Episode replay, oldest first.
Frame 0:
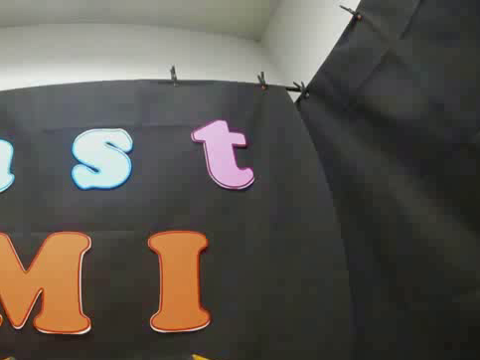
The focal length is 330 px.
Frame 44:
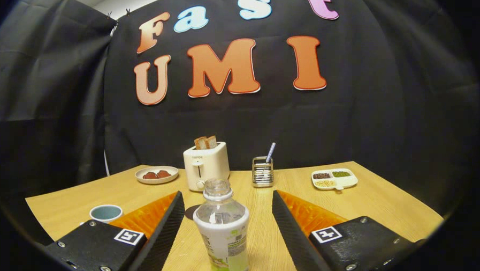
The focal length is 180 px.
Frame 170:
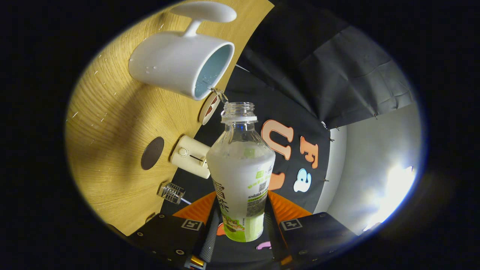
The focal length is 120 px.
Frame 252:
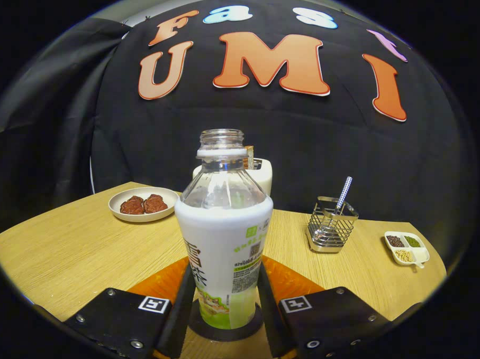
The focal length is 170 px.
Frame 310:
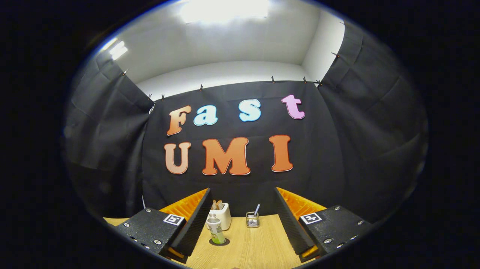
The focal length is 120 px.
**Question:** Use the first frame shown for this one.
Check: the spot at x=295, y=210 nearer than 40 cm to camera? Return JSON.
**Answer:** {"answer": false}

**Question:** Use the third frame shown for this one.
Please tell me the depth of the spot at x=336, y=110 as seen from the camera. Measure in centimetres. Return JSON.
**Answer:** {"answer_cm": 108.4}

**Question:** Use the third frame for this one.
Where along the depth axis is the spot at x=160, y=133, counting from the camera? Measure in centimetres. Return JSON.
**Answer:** {"answer_cm": 22.7}

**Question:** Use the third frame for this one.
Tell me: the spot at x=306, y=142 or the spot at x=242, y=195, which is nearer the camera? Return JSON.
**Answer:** {"answer": "spot at x=242, y=195"}

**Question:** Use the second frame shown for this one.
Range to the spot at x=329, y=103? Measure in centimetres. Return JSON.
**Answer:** {"answer_cm": 67.2}

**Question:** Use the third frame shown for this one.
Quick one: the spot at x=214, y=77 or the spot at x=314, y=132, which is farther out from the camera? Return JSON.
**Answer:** {"answer": "spot at x=314, y=132"}

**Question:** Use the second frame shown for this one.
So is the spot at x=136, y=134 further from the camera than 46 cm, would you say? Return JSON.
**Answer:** {"answer": true}

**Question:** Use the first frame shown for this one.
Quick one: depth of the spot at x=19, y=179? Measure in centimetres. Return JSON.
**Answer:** {"answer_cm": 78.2}

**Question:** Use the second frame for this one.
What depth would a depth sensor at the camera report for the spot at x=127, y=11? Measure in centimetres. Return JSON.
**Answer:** {"answer_cm": 99.9}

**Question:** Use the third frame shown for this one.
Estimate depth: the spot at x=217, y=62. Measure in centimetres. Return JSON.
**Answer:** {"answer_cm": 10.0}

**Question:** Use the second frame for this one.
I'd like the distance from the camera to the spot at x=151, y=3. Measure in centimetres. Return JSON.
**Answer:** {"answer_cm": 91.0}

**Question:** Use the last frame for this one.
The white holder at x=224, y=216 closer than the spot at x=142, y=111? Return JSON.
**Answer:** {"answer": true}

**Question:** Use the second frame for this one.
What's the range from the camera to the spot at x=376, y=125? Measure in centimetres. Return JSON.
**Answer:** {"answer_cm": 61.7}

